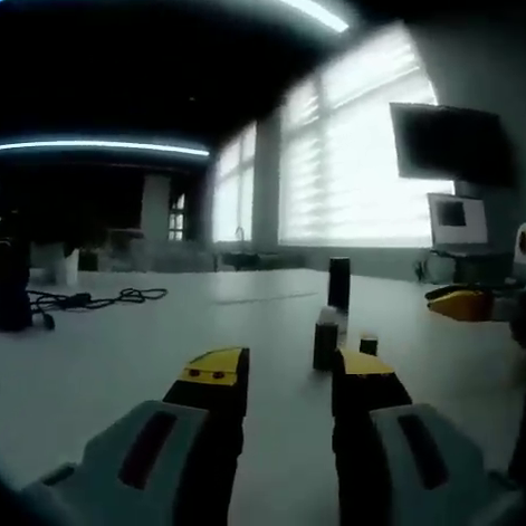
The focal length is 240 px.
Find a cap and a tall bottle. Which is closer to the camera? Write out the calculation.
Cap: pixel (370, 345), depth ≈ 26.7 cm
Tall bottle: pixel (338, 284), depth ≈ 35.5 cm
Depths: 26.7 < 35.5
Closer: cap
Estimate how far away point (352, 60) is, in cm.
155.2
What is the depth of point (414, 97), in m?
1.160
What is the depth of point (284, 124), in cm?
244.7
